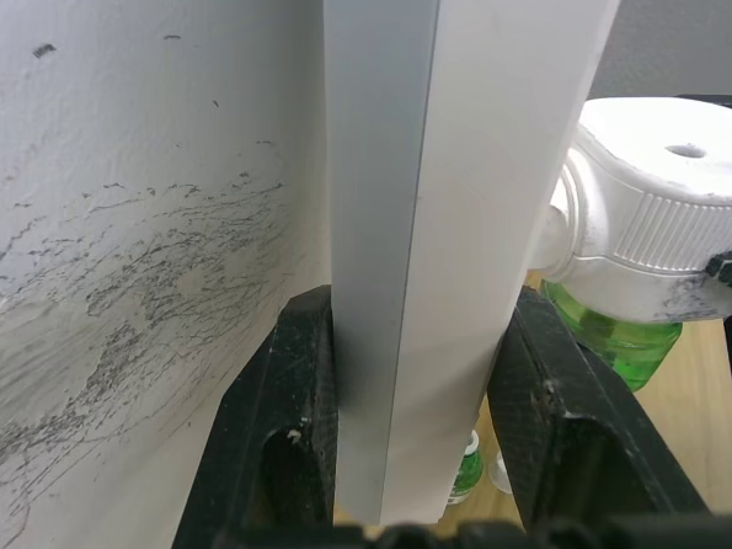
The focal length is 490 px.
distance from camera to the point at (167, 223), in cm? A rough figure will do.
Somewhere near 10 centimetres.
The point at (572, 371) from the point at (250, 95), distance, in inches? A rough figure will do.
approx 3 inches
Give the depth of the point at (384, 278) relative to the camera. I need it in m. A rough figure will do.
Somewhere near 0.07 metres.
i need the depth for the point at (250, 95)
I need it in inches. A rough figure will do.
Maybe 4 inches.
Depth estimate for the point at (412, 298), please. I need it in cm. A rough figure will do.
Its depth is about 7 centimetres.
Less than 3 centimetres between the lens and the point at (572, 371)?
No.
